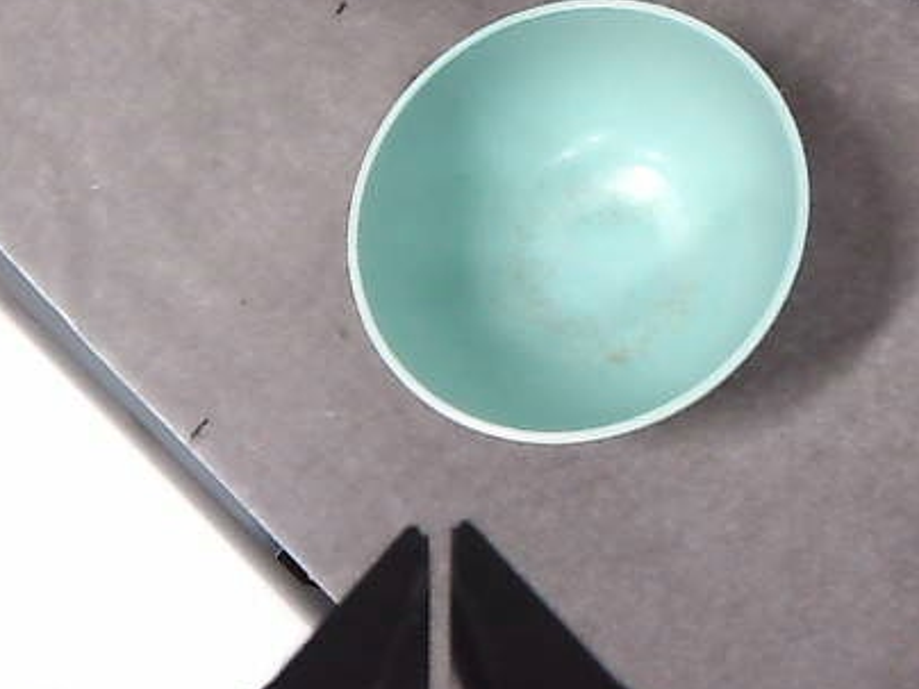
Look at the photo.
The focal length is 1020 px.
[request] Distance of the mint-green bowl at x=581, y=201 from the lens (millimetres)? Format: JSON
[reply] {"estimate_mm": 316}
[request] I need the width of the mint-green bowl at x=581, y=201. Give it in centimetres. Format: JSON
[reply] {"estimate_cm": 12.0}
